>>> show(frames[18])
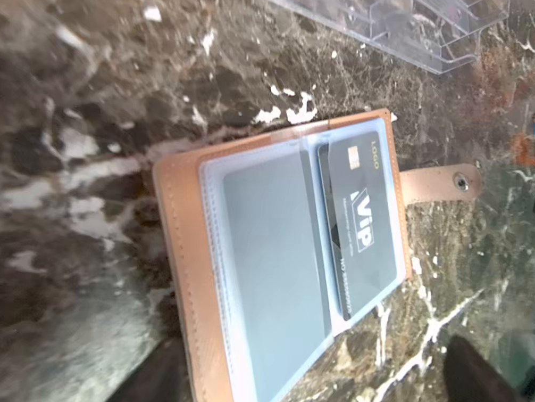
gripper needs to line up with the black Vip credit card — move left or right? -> right
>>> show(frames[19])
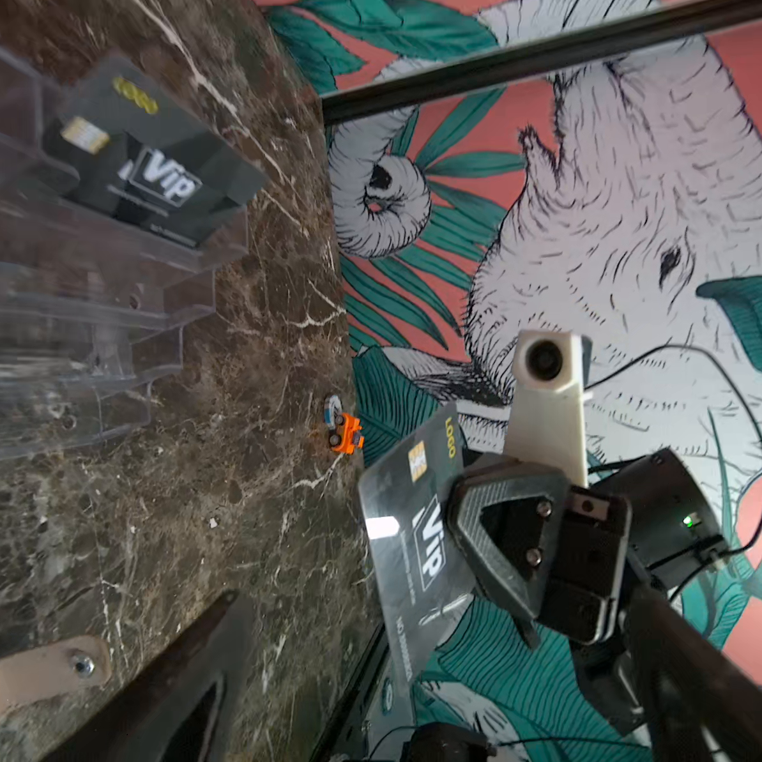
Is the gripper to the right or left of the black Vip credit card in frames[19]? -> right
